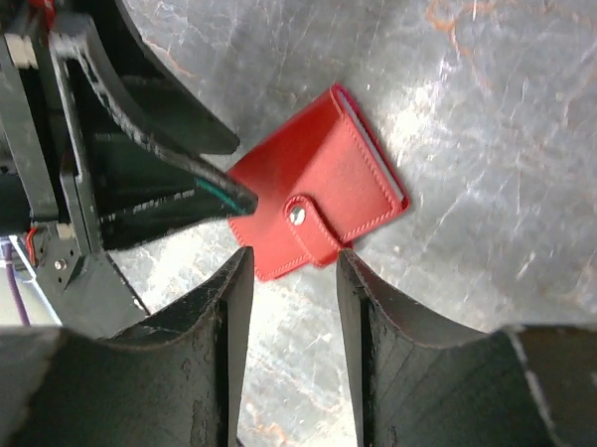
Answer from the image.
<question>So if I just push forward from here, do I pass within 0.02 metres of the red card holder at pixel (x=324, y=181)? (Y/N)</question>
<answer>N</answer>
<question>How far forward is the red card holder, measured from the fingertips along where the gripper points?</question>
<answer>0.064 metres</answer>
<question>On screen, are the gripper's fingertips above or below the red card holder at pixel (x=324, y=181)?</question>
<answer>below</answer>
